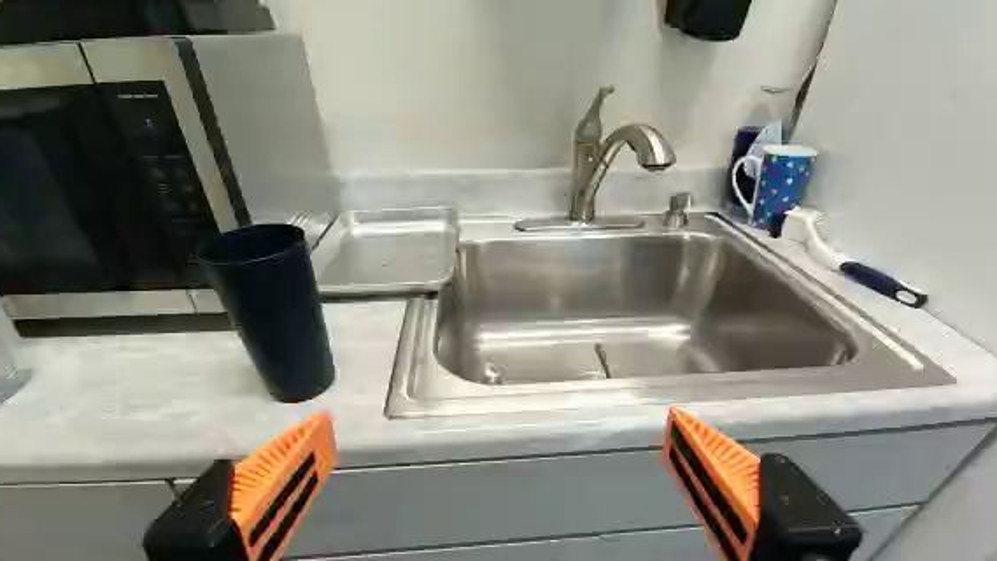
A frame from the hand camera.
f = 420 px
Does the dark cup come before or after the image centre in a left-to-right scan?
before
Moving a pointer rightward across the image, is the blue patterned mug reached after the dark cup?
yes
Tearing strips off a print of this image starting at its bottom, which of the blue patterned mug or the dark cup is torn away first?
the dark cup
If the robot must leave behind whichever item appears nearer the top of the photo, which of the dark cup or the blue patterned mug does it take?
the dark cup
Would the camera flash's light be stronger by the time it reached the blue patterned mug than at the dark cup?
no
Should a person facing the camera turn right to look at the blue patterned mug?
no
